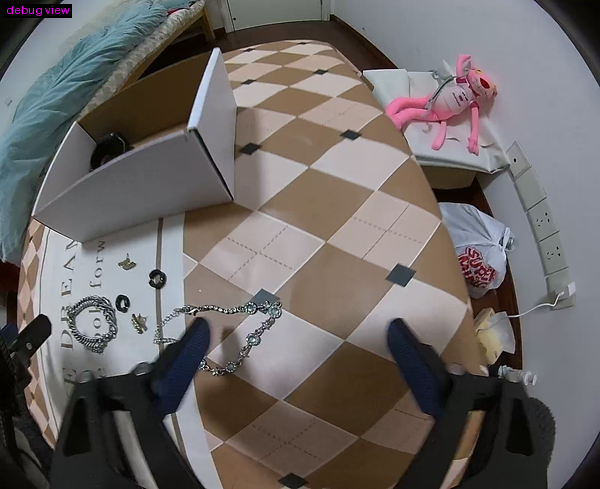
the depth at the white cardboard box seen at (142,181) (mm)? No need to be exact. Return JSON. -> {"result_mm": 110}
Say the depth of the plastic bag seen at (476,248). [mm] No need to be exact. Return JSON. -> {"result_mm": 405}
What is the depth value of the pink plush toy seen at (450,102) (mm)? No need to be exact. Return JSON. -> {"result_mm": 428}
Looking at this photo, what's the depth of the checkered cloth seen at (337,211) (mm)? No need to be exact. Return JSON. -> {"result_mm": 146}
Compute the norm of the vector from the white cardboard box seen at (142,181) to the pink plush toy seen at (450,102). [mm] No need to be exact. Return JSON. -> {"result_mm": 714}
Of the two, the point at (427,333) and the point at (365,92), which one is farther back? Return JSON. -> {"result": "point at (365,92)"}
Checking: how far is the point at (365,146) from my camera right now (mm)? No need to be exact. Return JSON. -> {"result_mm": 162}
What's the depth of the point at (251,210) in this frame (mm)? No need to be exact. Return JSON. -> {"result_mm": 150}
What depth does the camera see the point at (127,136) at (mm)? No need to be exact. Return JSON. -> {"result_mm": 175}
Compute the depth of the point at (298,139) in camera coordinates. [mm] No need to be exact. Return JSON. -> {"result_mm": 168}
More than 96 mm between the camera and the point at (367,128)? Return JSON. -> {"result": true}
